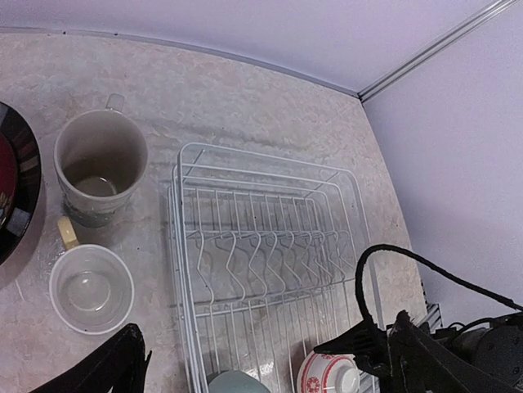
- If the tall mug were pushed directly away from the centre of the photo, which way would it move in the image, left or right?
= left
- From the camera's perspective, should a hand pushing the tall mug sideways toward the gripper start on its left or right side?
= left
